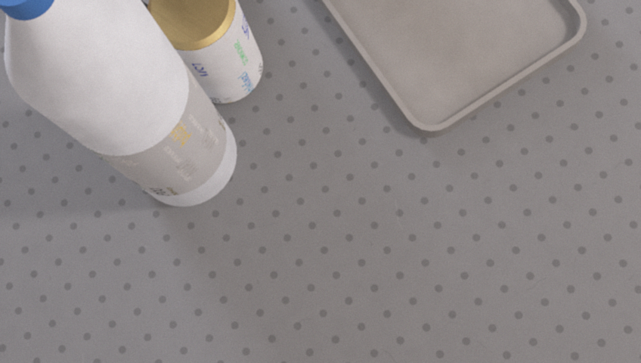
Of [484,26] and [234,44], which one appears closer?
[234,44]

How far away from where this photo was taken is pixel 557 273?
24.69 inches

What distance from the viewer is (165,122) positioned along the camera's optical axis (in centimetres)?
50.9

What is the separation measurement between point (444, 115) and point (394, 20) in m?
0.096

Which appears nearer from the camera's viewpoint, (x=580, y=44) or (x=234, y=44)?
(x=234, y=44)

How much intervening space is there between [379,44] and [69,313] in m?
0.343

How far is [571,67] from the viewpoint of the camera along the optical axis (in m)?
0.667

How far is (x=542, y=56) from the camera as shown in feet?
2.193

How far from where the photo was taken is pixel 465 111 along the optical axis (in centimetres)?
64.7

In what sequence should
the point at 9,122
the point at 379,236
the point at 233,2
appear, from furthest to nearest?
the point at 9,122 → the point at 379,236 → the point at 233,2

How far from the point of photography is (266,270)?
652 mm

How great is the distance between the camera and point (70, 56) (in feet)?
1.374

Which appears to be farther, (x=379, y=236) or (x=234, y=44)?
(x=379, y=236)

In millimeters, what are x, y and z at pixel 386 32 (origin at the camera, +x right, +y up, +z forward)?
(57, 128, 688)

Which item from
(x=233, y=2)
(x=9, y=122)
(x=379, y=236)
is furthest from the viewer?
(x=9, y=122)

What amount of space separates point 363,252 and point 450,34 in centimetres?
20.0

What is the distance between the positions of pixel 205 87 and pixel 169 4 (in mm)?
87

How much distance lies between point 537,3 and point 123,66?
1.274ft

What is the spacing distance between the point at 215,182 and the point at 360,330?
16.6 cm

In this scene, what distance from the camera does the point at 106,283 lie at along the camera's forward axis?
2.175 ft

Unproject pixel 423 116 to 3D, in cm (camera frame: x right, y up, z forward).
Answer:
(8.6, 5.4, 66.7)

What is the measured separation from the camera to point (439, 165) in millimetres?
658

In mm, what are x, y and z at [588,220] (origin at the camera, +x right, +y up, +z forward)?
(212, -31, 635)
